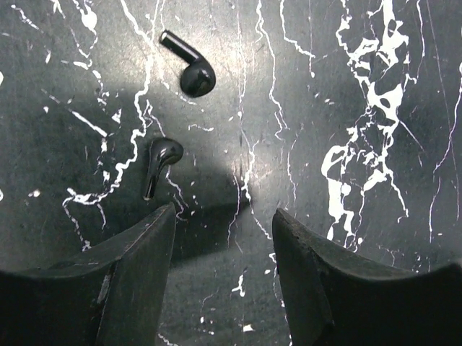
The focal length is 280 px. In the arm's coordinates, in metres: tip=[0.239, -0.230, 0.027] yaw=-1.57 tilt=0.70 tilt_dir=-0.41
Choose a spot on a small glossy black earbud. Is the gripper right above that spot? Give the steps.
Small glossy black earbud: pixel (198, 79)
Going straight down, the gripper lands at: (216, 204)
Offset right in the image ≈ -0.012 m
Offset up in the image ≈ 0.066 m
Image right, in the arm's axes = (cos(yaw), sin(yaw)) = (cos(-1.57), sin(-1.57)) = (0.001, -1.000)
Image up, in the arm's axes = (-sin(yaw), cos(yaw)) = (1.000, 0.001)
Move = offset right × image right + offset up × image up = -0.012 × (0.001, -1.000) + 0.066 × (1.000, 0.001) = (0.066, 0.012) m
New position = tip + move = (0.239, -0.230) + (0.066, 0.012) = (0.305, -0.218) m
Length of the move = √(0.066² + 0.012²) = 0.067 m
Lined up (within 0.02 m)? 0.067 ≥ 0.02, so no
